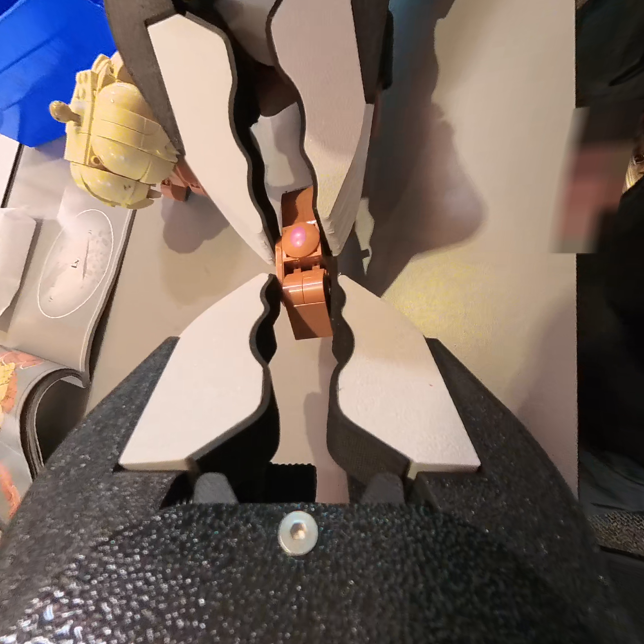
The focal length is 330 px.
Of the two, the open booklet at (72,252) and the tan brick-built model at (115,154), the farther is the open booklet.
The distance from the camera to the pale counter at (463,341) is six inches.
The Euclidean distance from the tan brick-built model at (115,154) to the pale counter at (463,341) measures eight inches.
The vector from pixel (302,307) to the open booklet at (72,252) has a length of twelve inches.
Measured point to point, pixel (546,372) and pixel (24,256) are eighteen inches apart.
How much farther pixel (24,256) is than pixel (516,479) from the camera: ten inches.
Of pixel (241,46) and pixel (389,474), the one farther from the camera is pixel (241,46).
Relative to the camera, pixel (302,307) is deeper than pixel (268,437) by two inches.
